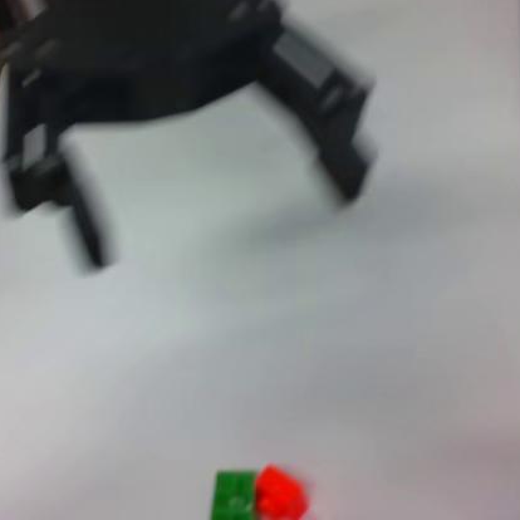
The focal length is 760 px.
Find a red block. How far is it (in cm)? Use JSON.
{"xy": [280, 494], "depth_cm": 28.3}
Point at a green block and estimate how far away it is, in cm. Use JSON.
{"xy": [239, 494], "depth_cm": 29.0}
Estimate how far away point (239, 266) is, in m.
0.397
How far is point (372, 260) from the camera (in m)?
0.376
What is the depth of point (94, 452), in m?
0.333
